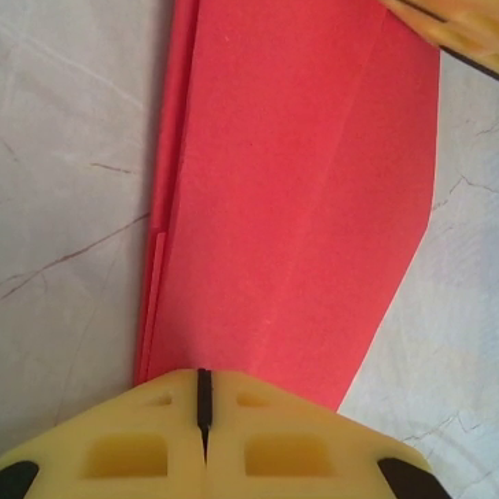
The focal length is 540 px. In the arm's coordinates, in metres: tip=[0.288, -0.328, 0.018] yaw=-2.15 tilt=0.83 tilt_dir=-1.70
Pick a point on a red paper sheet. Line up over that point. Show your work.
Red paper sheet: pixel (298, 128)
Where the gripper would land: (189, 393)
Gap right in the image ≈ 0.025 m
Gap up in the image ≈ 0.046 m
Image right, in the arm's axes = (cos(yaw), sin(yaw)) = (cos(-2.15), sin(-2.15)) = (-0.547, -0.837)
Image up, in the arm's axes = (-sin(yaw), cos(yaw)) = (0.837, -0.547)
Move = gap right × image right + gap up × image up = 0.025 × (-0.547, -0.837) + 0.046 × (0.837, -0.547) = (0.025, -0.046) m
New position = tip + move = (0.288, -0.328) + (0.025, -0.046) = (0.313, -0.374) m
Distance to move = √(0.025² + (-0.046)²) = 0.052 m
Lined up before the move (within 0.02 m)? 0.052 ≥ 0.02, so no
